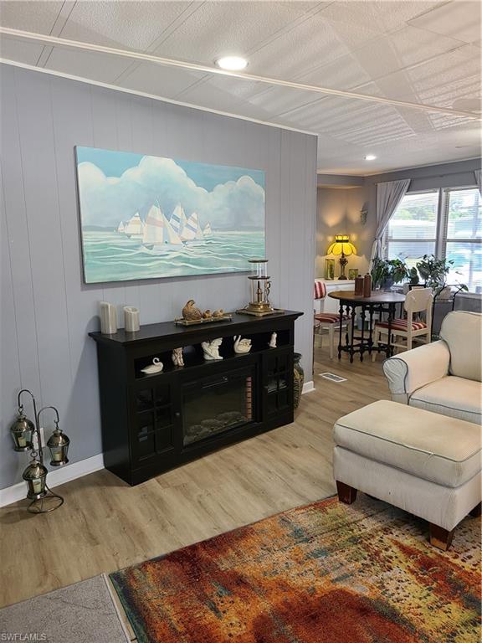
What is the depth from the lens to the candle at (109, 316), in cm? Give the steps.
Opposite edges: (106, 302), (109, 335)
Real span across the line of sight ≈ 19.8 cm
Span in pixels = √((109 − 106)² + (335 − 302)²) = 33 px
Focal length ≈ 480 px
Distance = focal length × real span / span in pixels = 480 × 19.8 / 33 = 288.0 cm
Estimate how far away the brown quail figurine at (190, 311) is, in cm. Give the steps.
Opposite edges: (191, 299), (191, 320)
Real span across the line of sight ≈ 14.4 cm
Span in pixels = 320 − 299 = 21 px
Distance = focal length × real span / span in pixels = 480 × 14.4 / 21 = 329.1 cm
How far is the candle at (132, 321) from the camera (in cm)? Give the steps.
Opposite edges: (130, 306), (132, 332)
Real span across the line of sight ≈ 16.2 cm
Span in pixels = √((132 − 130)² + (332 − 306)²) = 26 px
Distance = focal length × real span / span in pixels = 480 × 16.2 / 26 = 299.1 cm
